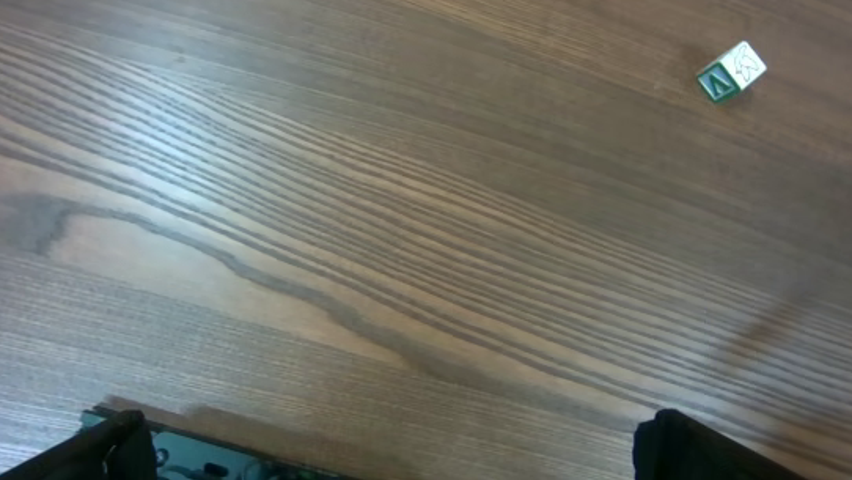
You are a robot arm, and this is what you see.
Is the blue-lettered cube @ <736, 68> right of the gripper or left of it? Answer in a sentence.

Relative to the end effector, the blue-lettered cube @ <736, 68> falls on the right.

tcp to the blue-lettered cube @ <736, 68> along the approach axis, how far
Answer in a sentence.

The approach depth from the fingertips to the blue-lettered cube @ <736, 68> is about 34.9 cm.

